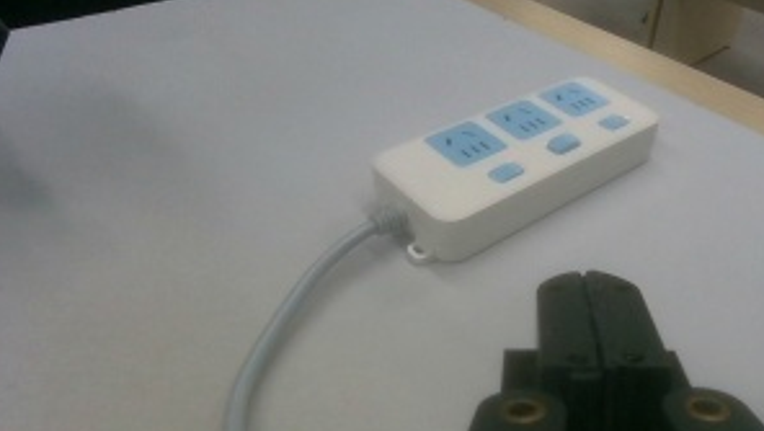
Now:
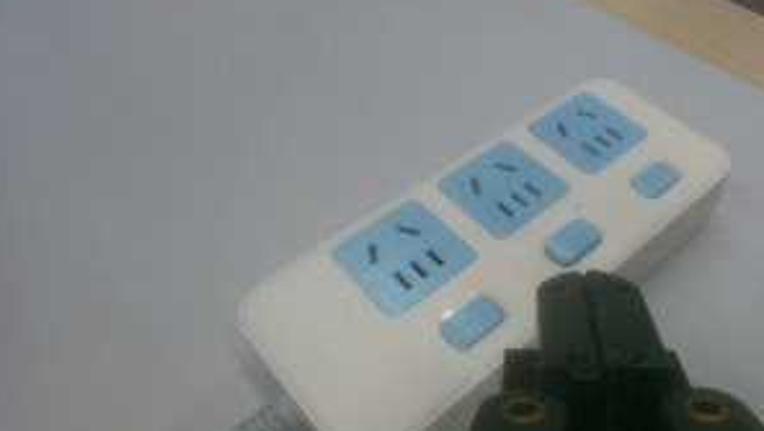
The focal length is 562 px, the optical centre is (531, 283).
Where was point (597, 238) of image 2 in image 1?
[577, 143]
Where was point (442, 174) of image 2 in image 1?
[488, 111]
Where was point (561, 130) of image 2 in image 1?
[558, 97]
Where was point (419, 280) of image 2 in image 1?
[475, 154]
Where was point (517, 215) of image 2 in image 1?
[531, 131]
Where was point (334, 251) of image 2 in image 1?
[426, 140]
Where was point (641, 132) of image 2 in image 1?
[606, 101]
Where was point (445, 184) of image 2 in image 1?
[490, 116]
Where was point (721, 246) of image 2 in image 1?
[655, 172]
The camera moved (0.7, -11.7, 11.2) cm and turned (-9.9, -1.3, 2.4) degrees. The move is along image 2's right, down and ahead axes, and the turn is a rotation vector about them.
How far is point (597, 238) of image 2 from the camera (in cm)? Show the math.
Same point in image 1: (577, 143)
Lens distortion: small
Without the rotation = (577, 143) rotated by (9.9, 1.3, -2.4) degrees = (585, 31)
Parallax in y = 31 - 238 = -207 px
Pixels from centre = 31 - 283 = -252 px
Depth = (focal length * move down - pixels from centre * move ahead) / parallax = (562 * (-11.7) - (-252) * 11.2) / (-207) = (-6575.4 - (-2822.4)) / (-207) = -3753 / (-207) = 18.1 cm
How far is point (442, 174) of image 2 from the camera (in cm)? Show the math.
Same point in image 1: (488, 111)
Lens distortion: small
Without the rotation = (488, 111) rotated by (9.9, 1.3, -2.4) degrees = (488, 0)
Parallax in y = 0 - 174 = -174 px
Pixels from centre = 0 - 283 = -283 px
Depth = (focal length * move down - pixels from centre * move ahead) / parallax = (562 * (-11.7) - (-283) * 11.2) / (-174) = (-6575.4 - (-3169.6)) / (-174) = -3405.8 / (-174) = 19.6 cm
